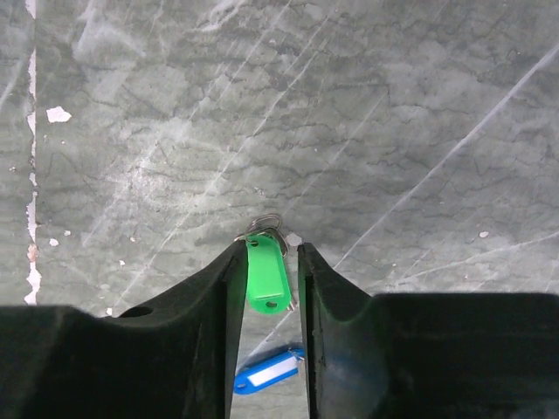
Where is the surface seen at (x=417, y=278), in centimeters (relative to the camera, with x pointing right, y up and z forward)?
(7.1, -3.9, 18.4)

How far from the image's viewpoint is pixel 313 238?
168 mm

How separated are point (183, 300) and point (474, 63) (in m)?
0.141

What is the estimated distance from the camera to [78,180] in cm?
14.6

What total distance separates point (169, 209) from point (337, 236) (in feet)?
0.262

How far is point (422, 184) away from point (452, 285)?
6.7 centimetres

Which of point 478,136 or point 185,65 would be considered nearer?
point 185,65

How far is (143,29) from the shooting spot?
124mm

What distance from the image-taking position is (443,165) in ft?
0.514

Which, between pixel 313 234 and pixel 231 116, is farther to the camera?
pixel 313 234

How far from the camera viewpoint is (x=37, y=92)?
13.0cm

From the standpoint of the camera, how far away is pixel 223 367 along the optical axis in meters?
0.101

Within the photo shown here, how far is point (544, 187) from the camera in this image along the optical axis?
0.545 ft

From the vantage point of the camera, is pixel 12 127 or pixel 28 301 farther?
pixel 28 301

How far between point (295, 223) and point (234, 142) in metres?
0.047

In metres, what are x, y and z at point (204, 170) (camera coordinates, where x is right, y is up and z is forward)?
(-0.035, 0.016, 0.148)

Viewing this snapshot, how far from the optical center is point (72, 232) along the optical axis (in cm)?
15.6

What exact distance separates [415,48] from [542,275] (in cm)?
14.8

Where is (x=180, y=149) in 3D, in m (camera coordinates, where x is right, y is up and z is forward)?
(-0.044, 0.024, 0.144)

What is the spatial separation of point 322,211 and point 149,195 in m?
0.078

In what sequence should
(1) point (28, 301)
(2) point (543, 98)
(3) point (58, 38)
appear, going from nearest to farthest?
(3) point (58, 38) → (2) point (543, 98) → (1) point (28, 301)

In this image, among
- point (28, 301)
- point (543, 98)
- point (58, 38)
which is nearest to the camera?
point (58, 38)

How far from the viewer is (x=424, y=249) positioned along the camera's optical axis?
6.92 inches
